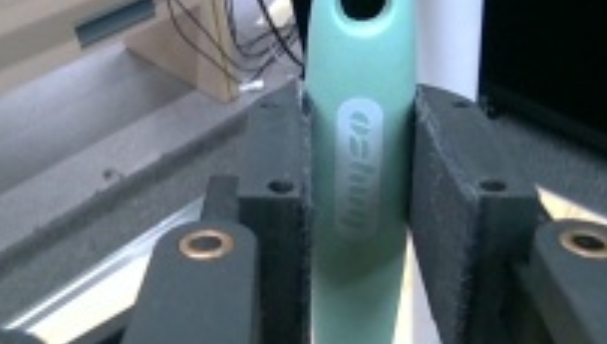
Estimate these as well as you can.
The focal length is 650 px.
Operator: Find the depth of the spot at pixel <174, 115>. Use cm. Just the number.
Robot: 191
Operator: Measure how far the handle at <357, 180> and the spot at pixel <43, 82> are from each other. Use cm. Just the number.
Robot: 223
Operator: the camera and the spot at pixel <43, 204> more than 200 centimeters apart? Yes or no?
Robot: no
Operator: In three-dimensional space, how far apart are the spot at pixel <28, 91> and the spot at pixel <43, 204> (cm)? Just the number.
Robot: 62
